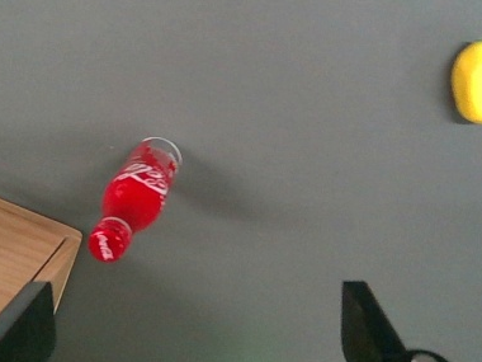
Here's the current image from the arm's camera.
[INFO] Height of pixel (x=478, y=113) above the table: 0.035 meters
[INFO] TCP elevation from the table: 0.365 meters
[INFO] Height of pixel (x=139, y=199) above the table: 0.119 meters
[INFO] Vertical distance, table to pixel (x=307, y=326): 0.000 meters
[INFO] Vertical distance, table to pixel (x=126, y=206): 0.128 meters
